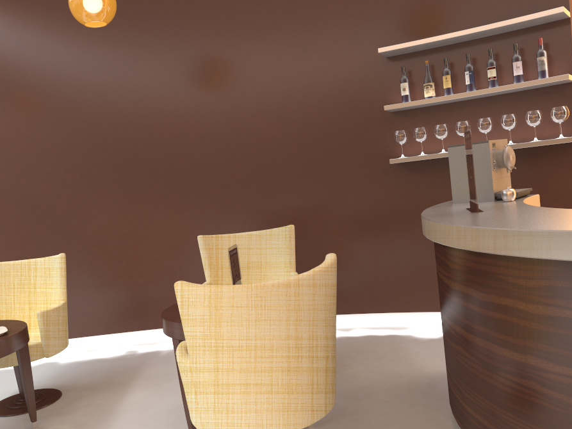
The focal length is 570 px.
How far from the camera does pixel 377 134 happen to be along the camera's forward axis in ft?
15.7

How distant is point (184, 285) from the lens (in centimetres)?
221

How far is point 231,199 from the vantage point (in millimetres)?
5139

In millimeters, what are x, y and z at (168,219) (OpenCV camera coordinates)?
(-1078, 51, 5217)

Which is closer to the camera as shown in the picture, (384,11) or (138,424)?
(138,424)

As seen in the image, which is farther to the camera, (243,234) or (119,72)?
(119,72)

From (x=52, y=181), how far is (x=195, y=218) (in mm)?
1365

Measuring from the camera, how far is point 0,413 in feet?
12.6

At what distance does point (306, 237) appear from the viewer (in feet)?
16.5

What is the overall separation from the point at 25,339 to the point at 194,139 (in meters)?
2.42

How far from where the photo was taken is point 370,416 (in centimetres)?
314

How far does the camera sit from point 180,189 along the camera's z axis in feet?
17.0

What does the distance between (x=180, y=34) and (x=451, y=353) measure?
3704mm

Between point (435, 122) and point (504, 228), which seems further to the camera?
point (435, 122)

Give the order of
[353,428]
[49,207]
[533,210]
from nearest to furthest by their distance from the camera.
1. [533,210]
2. [353,428]
3. [49,207]

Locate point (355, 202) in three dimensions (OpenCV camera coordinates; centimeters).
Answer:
(60, -11, 490)

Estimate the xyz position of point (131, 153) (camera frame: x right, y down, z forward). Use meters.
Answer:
(-1.41, -0.55, 5.19)

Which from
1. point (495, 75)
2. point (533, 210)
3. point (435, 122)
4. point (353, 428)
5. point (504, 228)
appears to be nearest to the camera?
point (504, 228)

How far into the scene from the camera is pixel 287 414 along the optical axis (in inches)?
89.1

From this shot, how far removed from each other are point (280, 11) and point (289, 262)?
222 centimetres

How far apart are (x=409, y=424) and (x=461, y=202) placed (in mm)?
1278

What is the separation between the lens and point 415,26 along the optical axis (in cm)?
457

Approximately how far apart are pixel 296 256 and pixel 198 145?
1334mm
